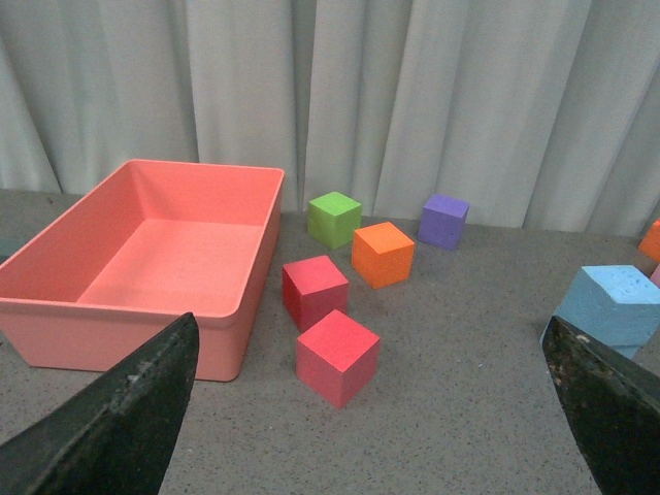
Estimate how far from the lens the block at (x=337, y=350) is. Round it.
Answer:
39 centimeters
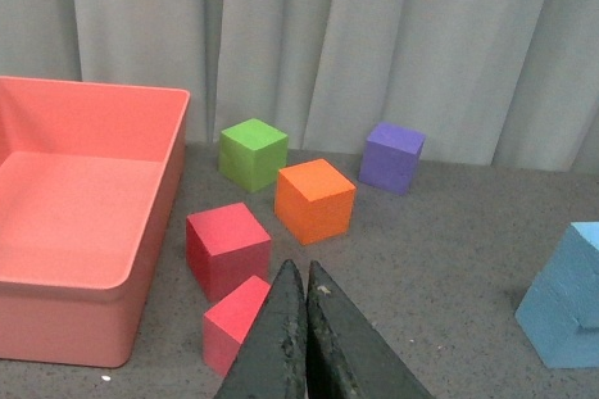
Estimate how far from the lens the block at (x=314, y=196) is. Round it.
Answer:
52 centimeters
